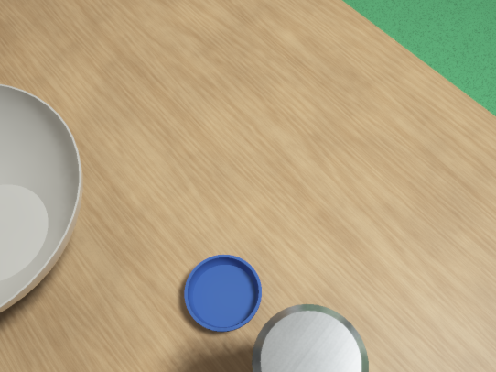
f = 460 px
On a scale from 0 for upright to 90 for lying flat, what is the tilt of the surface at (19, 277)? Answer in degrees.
Approx. 49°

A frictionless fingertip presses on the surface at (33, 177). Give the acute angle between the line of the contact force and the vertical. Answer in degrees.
Approx. 41°

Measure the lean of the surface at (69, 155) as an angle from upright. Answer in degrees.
Approx. 31°

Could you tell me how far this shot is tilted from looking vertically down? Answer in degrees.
Approx. 27°

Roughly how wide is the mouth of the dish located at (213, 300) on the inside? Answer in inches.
Approx. 2.1 inches

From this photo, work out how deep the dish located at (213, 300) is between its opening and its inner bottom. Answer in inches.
Approx. 0.4 inches

